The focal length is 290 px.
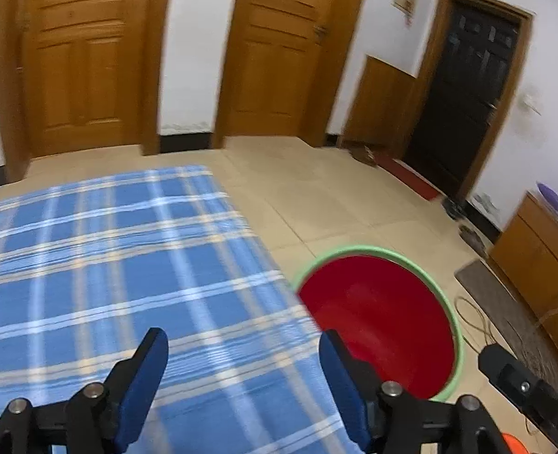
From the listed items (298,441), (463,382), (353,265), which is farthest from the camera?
(463,382)

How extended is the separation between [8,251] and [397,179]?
8.095ft

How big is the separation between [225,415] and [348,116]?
8.057ft

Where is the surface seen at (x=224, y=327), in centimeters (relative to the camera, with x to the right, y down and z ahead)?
(-4.5, 8.4, 22.4)

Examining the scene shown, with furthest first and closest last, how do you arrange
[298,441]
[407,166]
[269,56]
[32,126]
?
[407,166] → [269,56] → [32,126] → [298,441]

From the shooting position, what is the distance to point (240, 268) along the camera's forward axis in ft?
0.932

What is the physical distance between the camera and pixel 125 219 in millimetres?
300

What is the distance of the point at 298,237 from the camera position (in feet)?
4.207

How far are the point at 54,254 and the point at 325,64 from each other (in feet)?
7.473

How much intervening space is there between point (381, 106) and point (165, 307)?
104.20 inches

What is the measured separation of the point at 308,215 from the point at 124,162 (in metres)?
1.112

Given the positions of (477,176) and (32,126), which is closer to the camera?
(32,126)

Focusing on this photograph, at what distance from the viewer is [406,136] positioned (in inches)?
103.74

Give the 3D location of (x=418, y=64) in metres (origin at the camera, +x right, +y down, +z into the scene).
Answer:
(1.389, -1.605, 2.217)

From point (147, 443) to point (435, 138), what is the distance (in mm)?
2977

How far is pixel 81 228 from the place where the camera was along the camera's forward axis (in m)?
0.271

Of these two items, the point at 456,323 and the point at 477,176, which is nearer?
the point at 456,323

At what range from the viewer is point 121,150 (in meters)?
1.586

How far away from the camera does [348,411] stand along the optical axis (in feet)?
0.246

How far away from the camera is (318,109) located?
2181mm

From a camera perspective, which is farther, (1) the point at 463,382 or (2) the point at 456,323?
(1) the point at 463,382

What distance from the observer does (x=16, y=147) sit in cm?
109.1

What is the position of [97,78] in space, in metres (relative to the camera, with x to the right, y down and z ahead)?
(-1.054, -0.946, 1.306)
